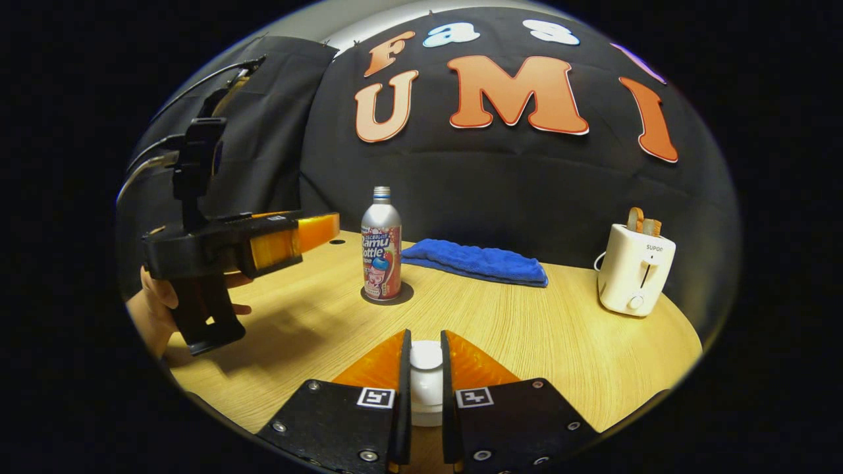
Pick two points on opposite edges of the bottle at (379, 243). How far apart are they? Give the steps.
Physical size ≈ 5.8 cm
Edge pixels: (361, 243), (400, 243)
Size in the image = 400 − 361 = 39 px
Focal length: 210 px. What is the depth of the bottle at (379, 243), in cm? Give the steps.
Distance = focal length × physical size / size in the image = 210 × 5.8 / 39 = 31.2 cm
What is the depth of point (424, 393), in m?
0.084
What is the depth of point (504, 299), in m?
0.331
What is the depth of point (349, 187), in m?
0.757
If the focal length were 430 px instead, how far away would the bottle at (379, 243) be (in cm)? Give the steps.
Distance = focal length × physical size / size in the image = 430 × 5.8 / 39 = 63.9 cm
